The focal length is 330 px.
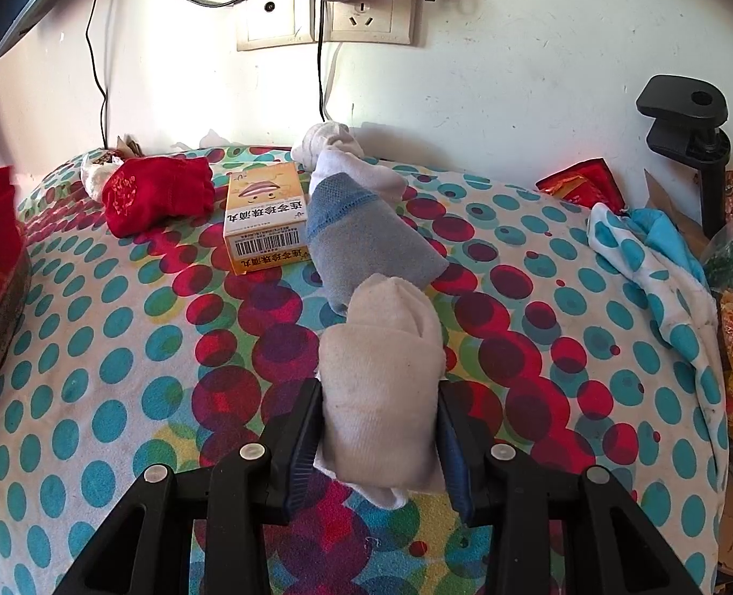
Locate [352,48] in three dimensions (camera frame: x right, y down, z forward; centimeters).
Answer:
(-1.4, -22.3, 23.4)

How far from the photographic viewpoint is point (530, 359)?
0.504 feet

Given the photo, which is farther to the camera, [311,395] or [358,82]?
[358,82]

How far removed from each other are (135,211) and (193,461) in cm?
19.2

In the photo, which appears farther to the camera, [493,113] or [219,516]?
[493,113]

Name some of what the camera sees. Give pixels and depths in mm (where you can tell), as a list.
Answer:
- grey-blue sock (361, 239): 148 mm
- rolled white sock (383, 371): 100 mm
- yellow box (264, 223): 178 mm
- bunched cloth (646, 258): 170 mm
- black clamp (692, 129)

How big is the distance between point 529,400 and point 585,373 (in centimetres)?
4.2

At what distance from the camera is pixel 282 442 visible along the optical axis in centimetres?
7.9

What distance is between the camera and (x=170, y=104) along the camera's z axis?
11.95 inches

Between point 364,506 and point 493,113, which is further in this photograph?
point 493,113

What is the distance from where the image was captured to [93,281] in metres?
0.190

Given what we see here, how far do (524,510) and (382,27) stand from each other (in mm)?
315

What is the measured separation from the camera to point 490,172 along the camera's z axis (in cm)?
29.2

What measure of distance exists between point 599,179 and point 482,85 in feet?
0.461

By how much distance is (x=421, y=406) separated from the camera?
0.316 ft

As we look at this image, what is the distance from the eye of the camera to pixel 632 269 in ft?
0.608

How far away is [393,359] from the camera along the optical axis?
0.102m

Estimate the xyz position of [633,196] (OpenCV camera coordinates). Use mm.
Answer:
(280, -109, 252)
